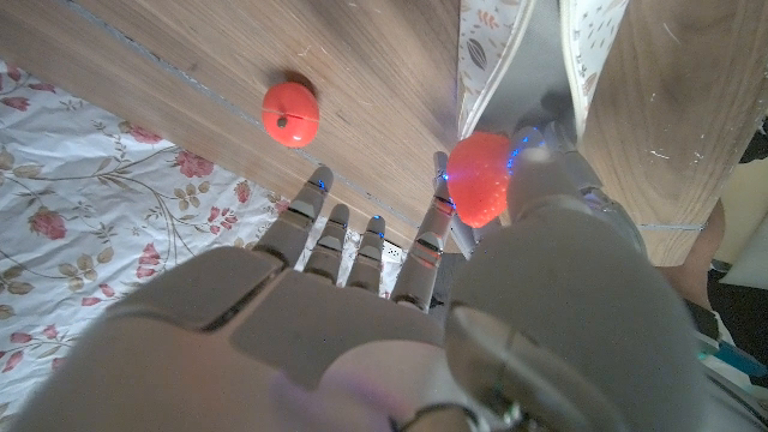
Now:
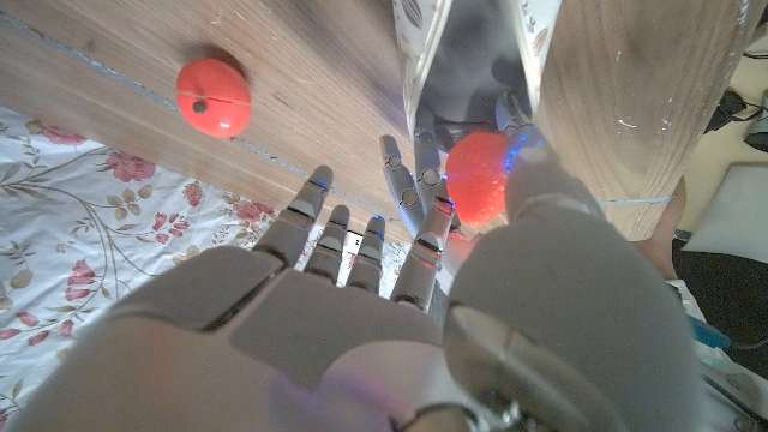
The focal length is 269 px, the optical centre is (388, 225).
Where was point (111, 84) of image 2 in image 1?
[199, 96]
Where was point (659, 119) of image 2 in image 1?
[691, 152]
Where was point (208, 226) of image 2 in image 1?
[253, 221]
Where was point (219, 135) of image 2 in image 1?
[291, 145]
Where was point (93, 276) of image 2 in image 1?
[158, 258]
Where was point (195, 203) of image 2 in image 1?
[243, 200]
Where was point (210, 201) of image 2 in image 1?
[256, 198]
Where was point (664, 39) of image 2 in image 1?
[696, 85]
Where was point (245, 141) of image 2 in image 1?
[300, 148]
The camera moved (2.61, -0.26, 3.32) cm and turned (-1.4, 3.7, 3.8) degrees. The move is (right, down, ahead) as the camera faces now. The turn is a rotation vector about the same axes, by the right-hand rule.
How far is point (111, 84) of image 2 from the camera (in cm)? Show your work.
In image 1: (199, 96)
Lens distortion: small, but non-square pixels can throw off triangulation
Depth ≈ 29.1 cm
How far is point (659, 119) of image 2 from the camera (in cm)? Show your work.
In image 1: (691, 152)
Lens distortion: small, but non-square pixels can throw off triangulation
Depth ≈ 22.6 cm
